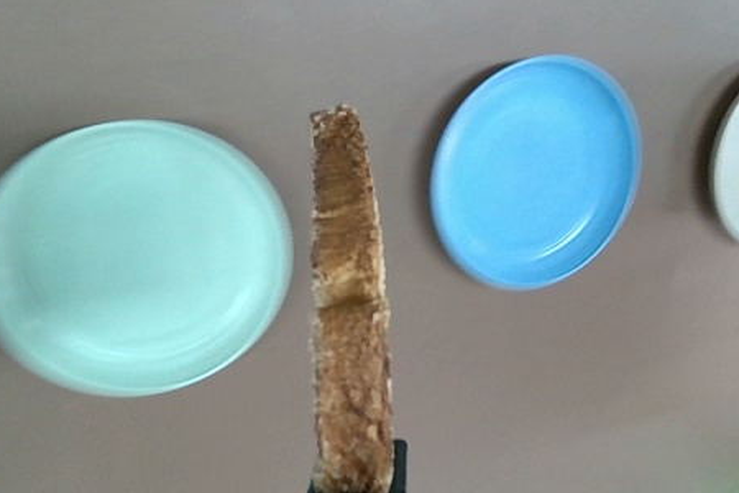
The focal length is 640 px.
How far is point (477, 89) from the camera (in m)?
0.492
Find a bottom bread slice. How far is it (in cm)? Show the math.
Position in the image: (350, 332)
Edge pixels: (317, 403), (389, 401)
Size in pixels = √((389 − 317)² + (403 − 401)²) = 72 px
True size ≈ 1.4 cm
Depth = focal length × true size ÷ size in pixels = 640 × 1.4 ÷ 72 = 12.4 cm
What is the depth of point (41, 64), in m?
0.405
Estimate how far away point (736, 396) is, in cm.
75.4
